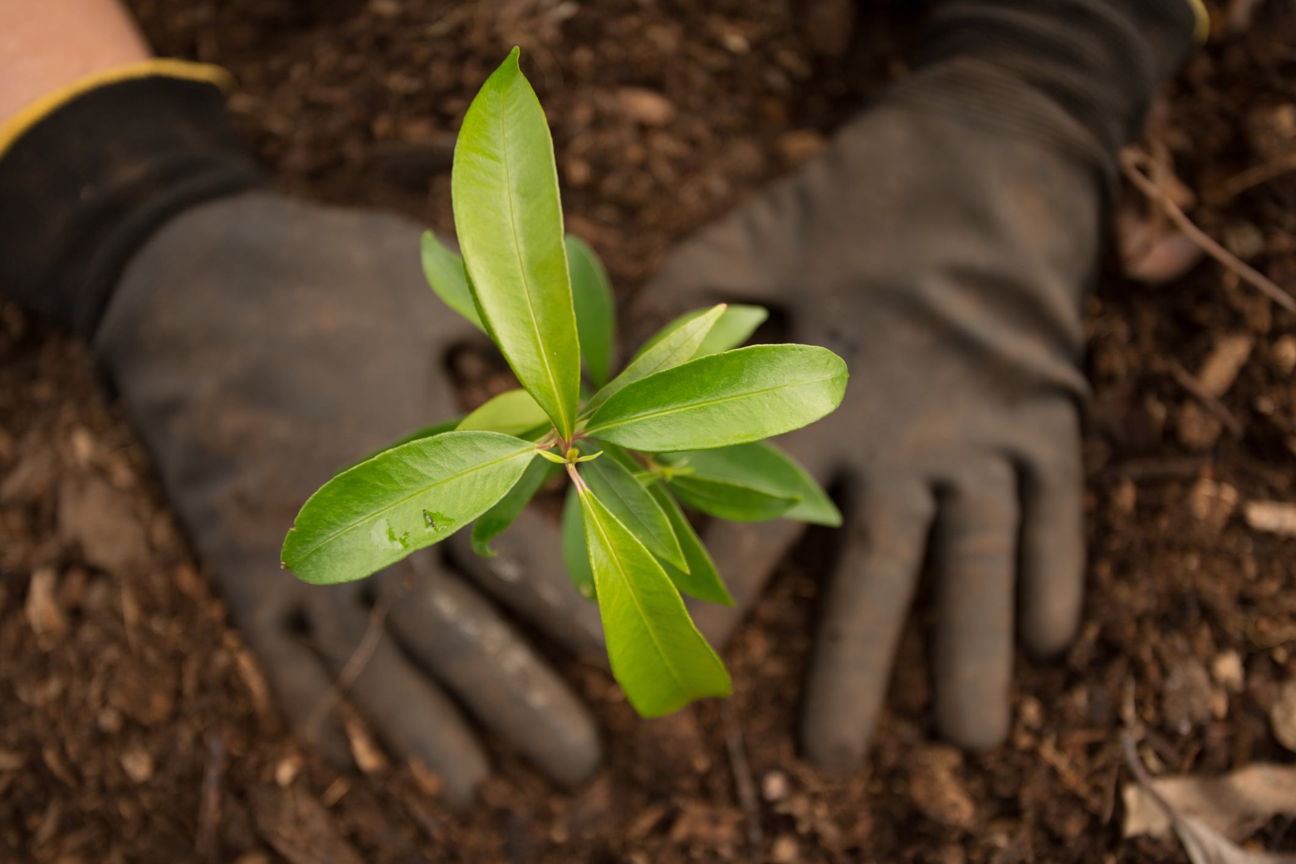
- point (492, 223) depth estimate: 21 centimeters.
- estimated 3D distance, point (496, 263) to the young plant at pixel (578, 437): 4 centimeters.
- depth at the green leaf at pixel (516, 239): 21 centimeters.
